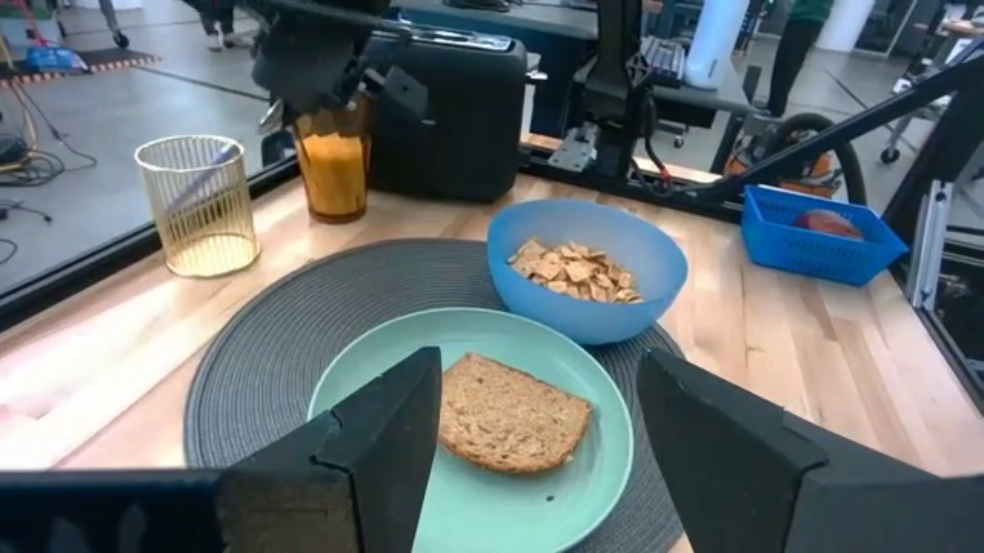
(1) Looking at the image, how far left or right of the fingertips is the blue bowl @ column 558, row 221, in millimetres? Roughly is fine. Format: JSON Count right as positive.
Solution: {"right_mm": 53}
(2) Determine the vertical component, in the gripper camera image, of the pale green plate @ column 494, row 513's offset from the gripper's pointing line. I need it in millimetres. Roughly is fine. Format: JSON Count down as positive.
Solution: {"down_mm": 162}
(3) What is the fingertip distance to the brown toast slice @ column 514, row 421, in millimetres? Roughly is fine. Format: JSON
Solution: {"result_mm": 218}
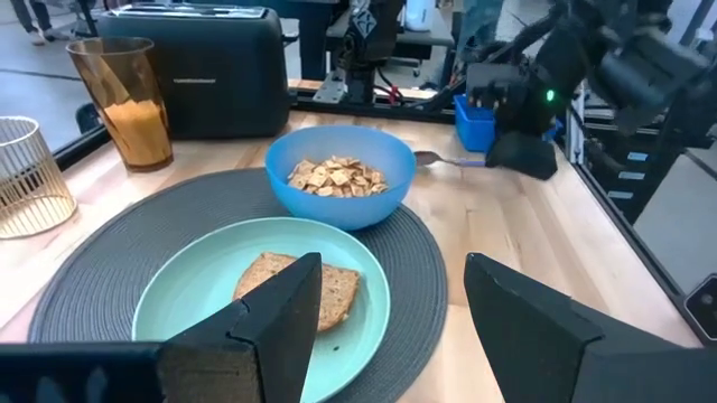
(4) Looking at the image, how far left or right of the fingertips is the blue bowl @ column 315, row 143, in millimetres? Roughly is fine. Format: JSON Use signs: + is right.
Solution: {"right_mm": -74}
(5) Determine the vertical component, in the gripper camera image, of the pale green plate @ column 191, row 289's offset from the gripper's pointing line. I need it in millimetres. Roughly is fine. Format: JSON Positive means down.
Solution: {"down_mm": 122}
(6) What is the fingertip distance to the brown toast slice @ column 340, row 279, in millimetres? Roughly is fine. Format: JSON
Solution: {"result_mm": 222}
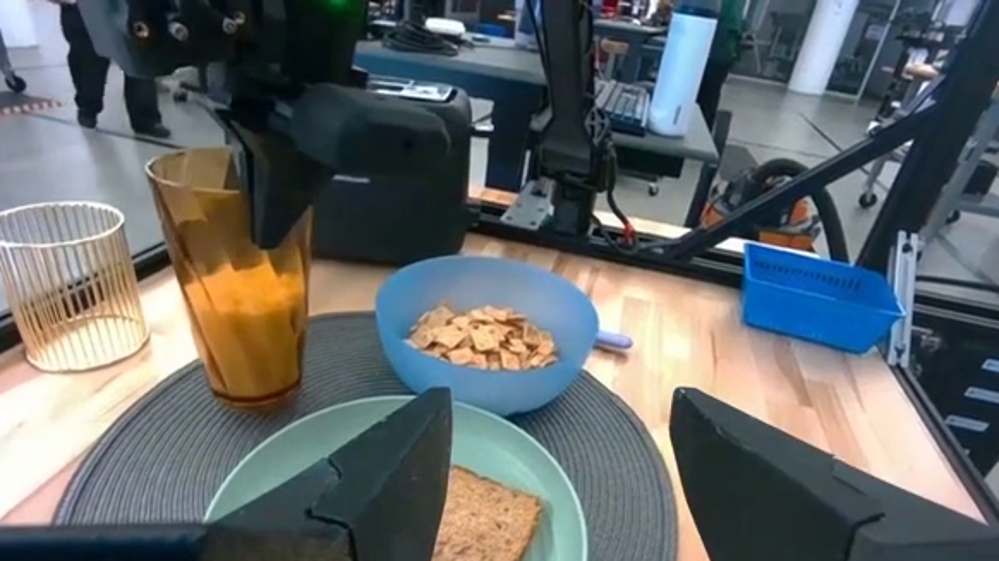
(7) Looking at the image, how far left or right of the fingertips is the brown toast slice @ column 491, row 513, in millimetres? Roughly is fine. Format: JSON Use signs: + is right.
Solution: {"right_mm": -23}
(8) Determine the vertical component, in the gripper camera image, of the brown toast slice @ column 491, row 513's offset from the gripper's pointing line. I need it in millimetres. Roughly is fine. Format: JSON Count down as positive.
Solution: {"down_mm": 159}
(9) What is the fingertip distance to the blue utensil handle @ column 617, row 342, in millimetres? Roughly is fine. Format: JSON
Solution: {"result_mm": 421}
